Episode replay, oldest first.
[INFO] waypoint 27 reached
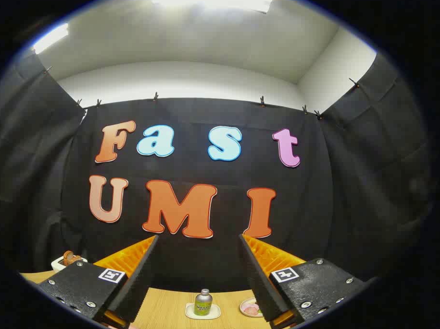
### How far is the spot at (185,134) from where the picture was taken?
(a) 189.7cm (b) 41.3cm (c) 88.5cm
(c) 88.5cm

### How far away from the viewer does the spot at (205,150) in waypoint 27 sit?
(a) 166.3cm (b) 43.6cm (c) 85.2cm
(c) 85.2cm

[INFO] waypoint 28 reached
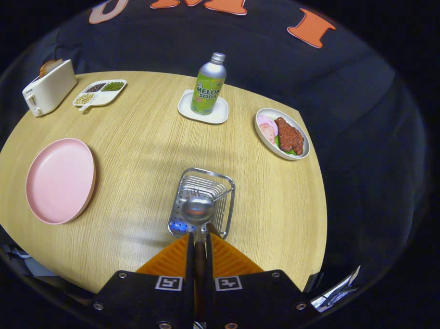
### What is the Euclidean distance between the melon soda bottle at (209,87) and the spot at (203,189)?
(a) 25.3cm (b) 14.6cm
(a) 25.3cm

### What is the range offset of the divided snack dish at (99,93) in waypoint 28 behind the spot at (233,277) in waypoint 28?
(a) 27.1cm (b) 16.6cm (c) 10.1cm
(a) 27.1cm

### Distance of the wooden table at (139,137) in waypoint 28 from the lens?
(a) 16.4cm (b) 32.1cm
(b) 32.1cm

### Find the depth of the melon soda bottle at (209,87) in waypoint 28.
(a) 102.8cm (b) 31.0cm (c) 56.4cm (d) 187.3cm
(b) 31.0cm

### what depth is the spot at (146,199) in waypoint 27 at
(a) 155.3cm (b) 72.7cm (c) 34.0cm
(b) 72.7cm

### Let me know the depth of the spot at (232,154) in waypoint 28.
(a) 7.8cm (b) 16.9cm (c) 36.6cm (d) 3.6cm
(c) 36.6cm

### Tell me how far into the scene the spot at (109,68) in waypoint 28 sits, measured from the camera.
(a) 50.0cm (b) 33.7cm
(a) 50.0cm

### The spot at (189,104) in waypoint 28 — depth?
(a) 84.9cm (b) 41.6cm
(b) 41.6cm

